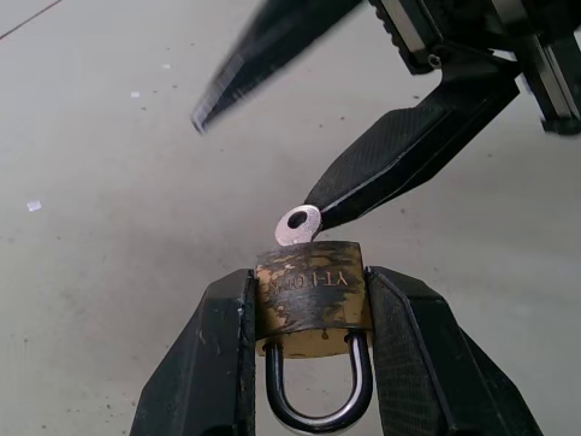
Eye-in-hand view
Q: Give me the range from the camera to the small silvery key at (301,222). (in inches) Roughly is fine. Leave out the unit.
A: 5
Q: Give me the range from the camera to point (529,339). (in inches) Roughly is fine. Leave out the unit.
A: 6
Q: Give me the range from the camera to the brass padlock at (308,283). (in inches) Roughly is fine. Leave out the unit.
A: 4
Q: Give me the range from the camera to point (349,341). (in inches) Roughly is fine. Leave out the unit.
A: 4
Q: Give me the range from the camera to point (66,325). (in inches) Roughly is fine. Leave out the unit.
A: 6
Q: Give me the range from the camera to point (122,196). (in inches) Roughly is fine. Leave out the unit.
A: 8
